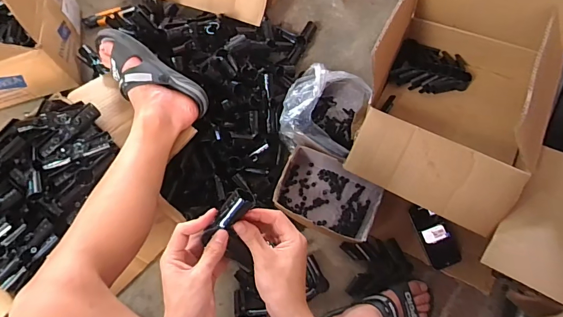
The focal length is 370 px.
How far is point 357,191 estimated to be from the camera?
861 millimetres

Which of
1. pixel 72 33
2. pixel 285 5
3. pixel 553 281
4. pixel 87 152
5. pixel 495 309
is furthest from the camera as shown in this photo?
pixel 285 5

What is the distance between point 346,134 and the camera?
0.906 meters

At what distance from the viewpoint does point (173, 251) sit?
0.447m

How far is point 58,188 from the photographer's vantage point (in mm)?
699

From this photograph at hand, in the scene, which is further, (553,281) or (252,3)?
(252,3)

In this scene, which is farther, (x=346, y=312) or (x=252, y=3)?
(x=252, y=3)

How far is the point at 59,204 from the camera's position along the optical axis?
69.2 cm

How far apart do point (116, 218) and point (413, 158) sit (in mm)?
543

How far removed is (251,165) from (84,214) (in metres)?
0.335

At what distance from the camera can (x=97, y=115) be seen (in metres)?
0.732

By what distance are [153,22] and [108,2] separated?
251 millimetres

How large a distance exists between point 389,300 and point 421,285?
0.100m

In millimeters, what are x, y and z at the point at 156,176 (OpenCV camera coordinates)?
(-234, 33, 688)

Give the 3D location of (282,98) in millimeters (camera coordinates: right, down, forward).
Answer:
(3, -134, 817)

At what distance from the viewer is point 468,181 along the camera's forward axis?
2.272ft

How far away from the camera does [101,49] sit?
747mm

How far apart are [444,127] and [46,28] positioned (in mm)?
934

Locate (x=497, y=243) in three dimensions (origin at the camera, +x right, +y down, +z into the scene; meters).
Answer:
(0.378, 0.149, 0.646)

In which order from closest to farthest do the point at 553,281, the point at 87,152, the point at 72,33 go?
the point at 553,281, the point at 87,152, the point at 72,33

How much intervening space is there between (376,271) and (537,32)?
1.853 ft

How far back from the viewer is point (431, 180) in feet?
2.304
